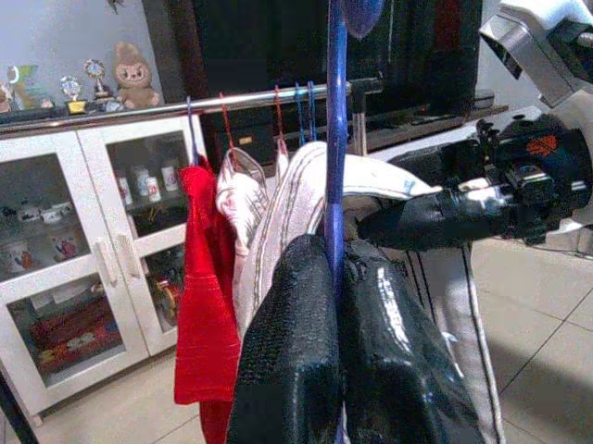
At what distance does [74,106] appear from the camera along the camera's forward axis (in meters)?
1.07

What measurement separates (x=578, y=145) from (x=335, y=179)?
5.64 inches

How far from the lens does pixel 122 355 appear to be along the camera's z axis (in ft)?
3.56

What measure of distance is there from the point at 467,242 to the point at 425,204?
0.095 feet

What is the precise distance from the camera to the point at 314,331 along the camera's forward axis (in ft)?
0.20

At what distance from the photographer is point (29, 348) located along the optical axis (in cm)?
97.0

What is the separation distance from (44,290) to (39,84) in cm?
59.6

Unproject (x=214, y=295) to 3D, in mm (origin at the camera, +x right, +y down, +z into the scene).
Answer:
(-107, 94, 481)

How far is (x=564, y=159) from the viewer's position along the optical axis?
16.5 centimetres

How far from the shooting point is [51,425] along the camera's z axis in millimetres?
1004

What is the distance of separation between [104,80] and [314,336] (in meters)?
1.36

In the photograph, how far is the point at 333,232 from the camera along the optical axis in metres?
0.08

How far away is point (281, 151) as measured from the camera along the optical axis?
0.59 meters

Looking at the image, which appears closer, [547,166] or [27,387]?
[547,166]

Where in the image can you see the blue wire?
(335, 166)

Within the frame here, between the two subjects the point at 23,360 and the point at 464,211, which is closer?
the point at 464,211

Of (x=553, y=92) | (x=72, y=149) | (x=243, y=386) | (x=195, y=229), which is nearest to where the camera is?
(x=243, y=386)

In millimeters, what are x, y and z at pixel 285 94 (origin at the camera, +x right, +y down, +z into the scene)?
(-19, -208, 608)
